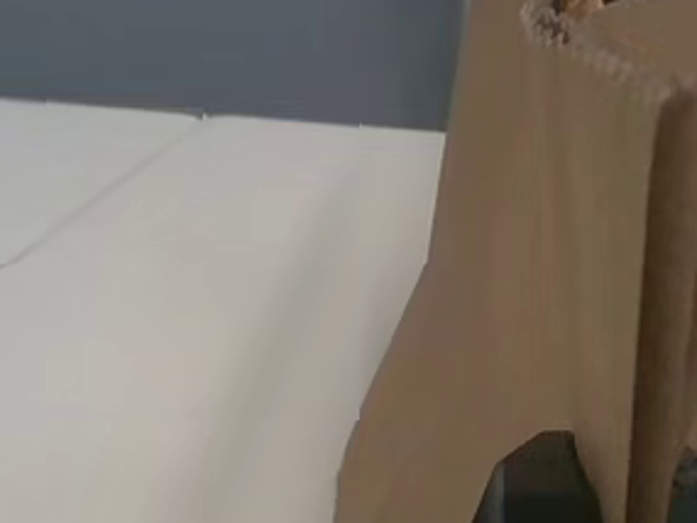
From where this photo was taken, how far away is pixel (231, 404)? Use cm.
35 cm.
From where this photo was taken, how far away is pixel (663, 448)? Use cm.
6 cm.
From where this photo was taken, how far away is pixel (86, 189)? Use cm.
57 cm.
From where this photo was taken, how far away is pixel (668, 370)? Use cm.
6 cm.
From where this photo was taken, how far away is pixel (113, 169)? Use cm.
61 cm.
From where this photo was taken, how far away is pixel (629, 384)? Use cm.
6 cm.
